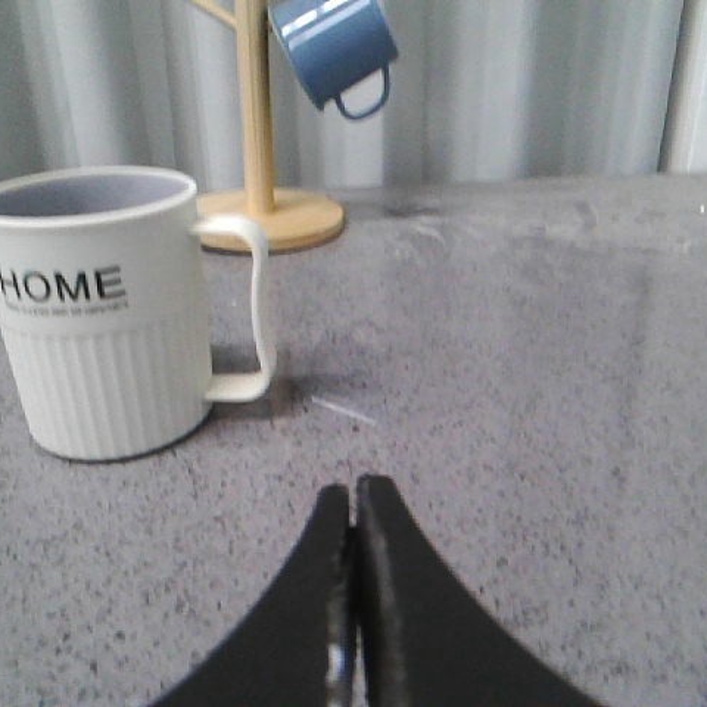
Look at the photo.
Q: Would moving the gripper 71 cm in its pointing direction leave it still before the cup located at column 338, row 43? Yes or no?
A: no
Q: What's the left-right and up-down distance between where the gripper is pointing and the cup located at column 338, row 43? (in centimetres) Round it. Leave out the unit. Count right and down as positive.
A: -1, -8
